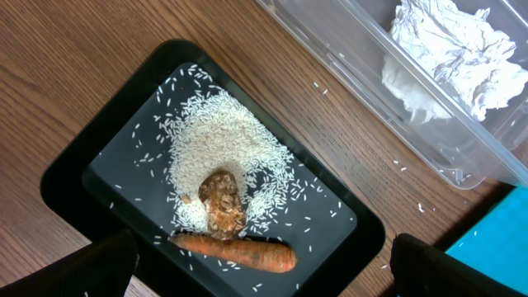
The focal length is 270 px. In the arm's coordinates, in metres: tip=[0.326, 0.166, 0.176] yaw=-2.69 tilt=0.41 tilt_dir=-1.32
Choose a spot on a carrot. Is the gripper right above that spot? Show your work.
Carrot: pixel (270, 256)
Going straight down, the gripper lands at: (248, 172)
Gap right in the image ≈ 0.022 m
Gap up in the image ≈ -0.079 m
Image right, in the arm's axes = (cos(yaw), sin(yaw)) = (cos(-2.69), sin(-2.69)) = (-0.900, -0.436)
Image up, in the arm's axes = (-sin(yaw), cos(yaw)) = (0.436, -0.900)
Move = gap right · image right + gap up · image up = 0.022 · (-0.900, -0.436) + (-0.079) · (0.436, -0.900) = (-0.054, 0.062) m
Target = tip + move = (0.326, 0.166) + (-0.054, 0.062) = (0.272, 0.228) m
Distance to move = √((-0.054)² + 0.062²) = 0.082 m
Lined up (within 0.02 m)? 0.082 ≥ 0.02, so no
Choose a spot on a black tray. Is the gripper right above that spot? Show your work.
Black tray: pixel (94, 166)
Going straight down, the gripper lands at: (248, 172)
Gap right in the image ≈ -0.151 m
Gap up in the image ≈ 0.005 m
Image right, in the arm's axes = (cos(yaw), sin(yaw)) = (cos(-2.69), sin(-2.69)) = (-0.900, -0.436)
Image up, in the arm's axes = (-sin(yaw), cos(yaw)) = (0.436, -0.900)
Move = gap right · image right + gap up · image up = -0.151 · (-0.900, -0.436) + 0.005 · (0.436, -0.900) = (0.138, 0.061) m
Target = tip + move = (0.326, 0.166) + (0.138, 0.061) = (0.464, 0.227) m
Distance to move = √(0.138² + 0.061²) = 0.151 m
Lined up (within 0.02 m)? 0.151 ≥ 0.02, so no
